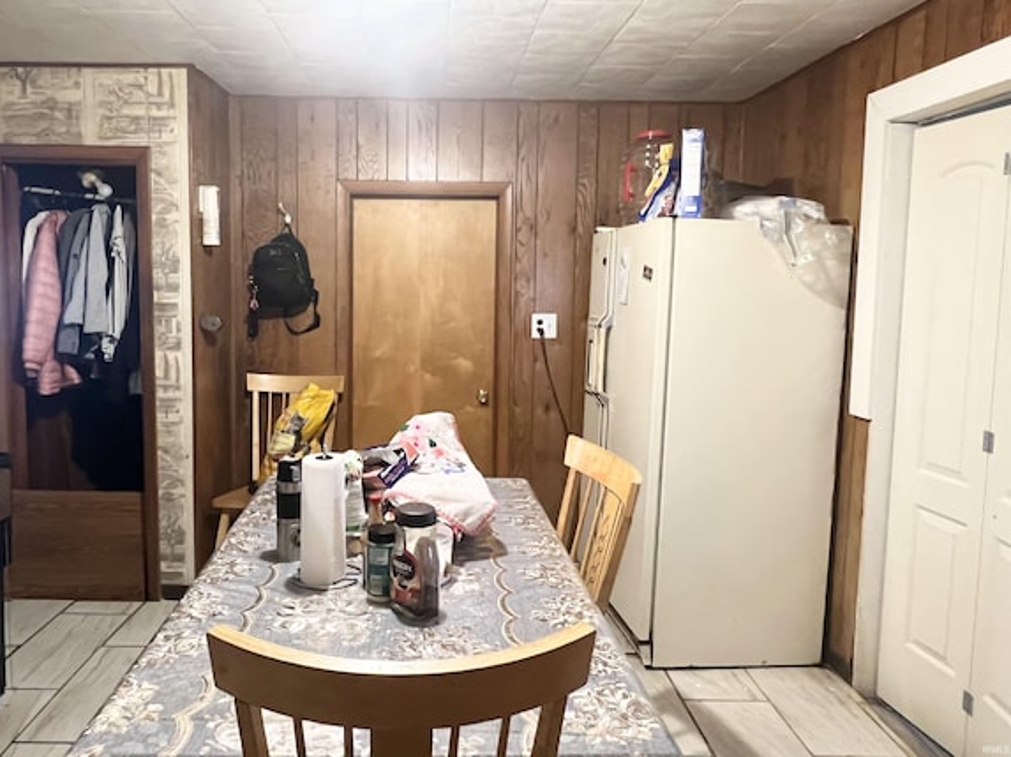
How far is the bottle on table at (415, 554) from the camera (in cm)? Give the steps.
Edge pixels: (416, 502), (416, 619)
Real size ≈ 22.5 cm
Size in pixels = 619 - 502 = 117 px
Focal length ≈ 690 px
Depth = focal length · real size / size in pixels = 690 · 22.5 / 117 = 132.7 cm
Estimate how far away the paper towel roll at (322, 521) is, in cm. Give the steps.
Edge pixels: (324, 453), (322, 590)
Real size ≈ 28.5 cm
Size in pixels = √((324 - 322)² + (590 - 453)²) = 137 px
Depth = focal length · real size / size in pixels = 690 · 28.5 / 137 = 143.5 cm
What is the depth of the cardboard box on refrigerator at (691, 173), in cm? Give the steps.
Edge pixels: (694, 128), (688, 218)
Real size ≈ 32.6 cm
Size in pixels = √((694 - 688)² + (218 - 128)²) = 90 px
Depth = focal length · real size / size in pixels = 690 · 32.6 / 90 = 249.9 cm
